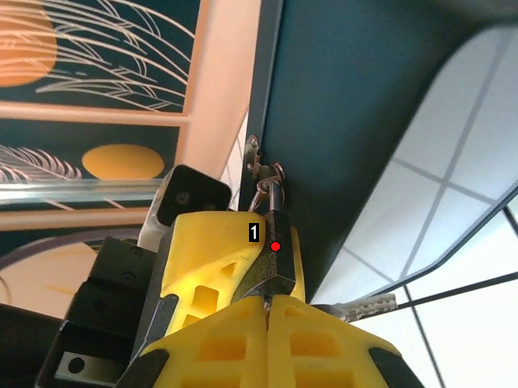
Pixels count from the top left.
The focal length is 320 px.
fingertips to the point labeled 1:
0.020 metres.
